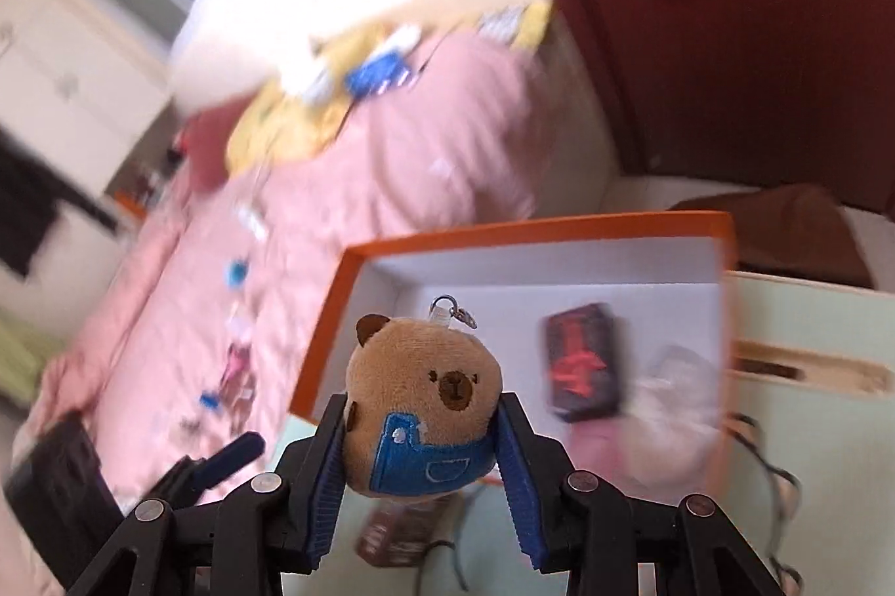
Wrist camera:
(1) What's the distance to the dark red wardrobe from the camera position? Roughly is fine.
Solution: 22in
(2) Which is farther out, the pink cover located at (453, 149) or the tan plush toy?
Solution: the pink cover
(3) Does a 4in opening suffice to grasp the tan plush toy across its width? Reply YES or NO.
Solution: YES
